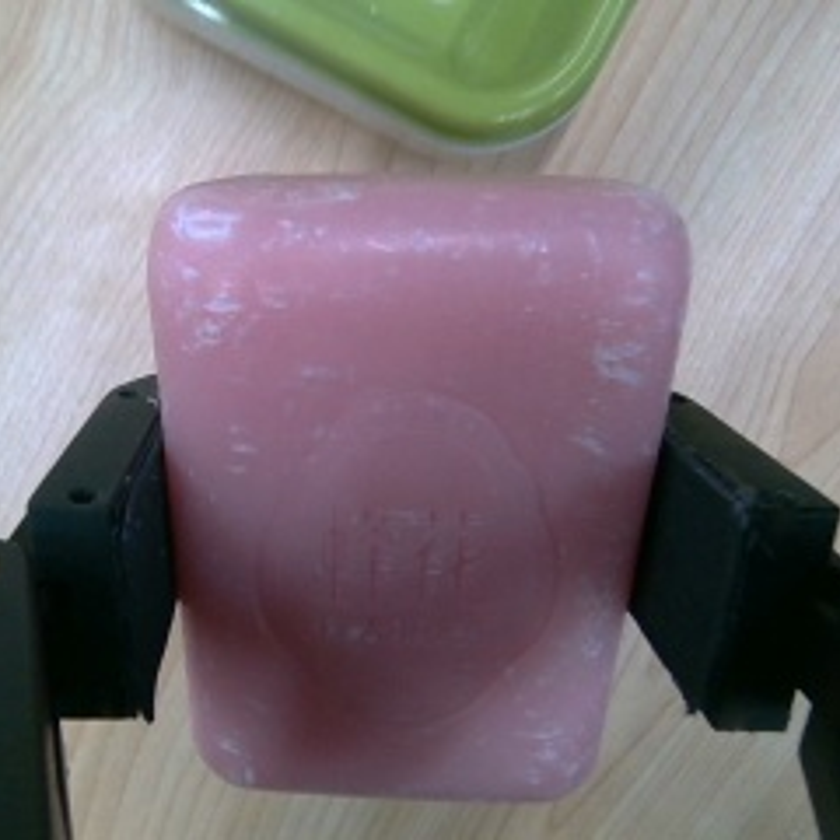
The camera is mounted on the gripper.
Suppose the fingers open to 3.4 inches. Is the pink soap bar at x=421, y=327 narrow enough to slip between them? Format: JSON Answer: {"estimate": true}
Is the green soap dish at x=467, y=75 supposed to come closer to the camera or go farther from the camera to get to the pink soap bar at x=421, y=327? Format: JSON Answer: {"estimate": "closer"}
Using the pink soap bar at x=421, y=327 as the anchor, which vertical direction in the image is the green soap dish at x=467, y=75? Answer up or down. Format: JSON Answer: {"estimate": "up"}
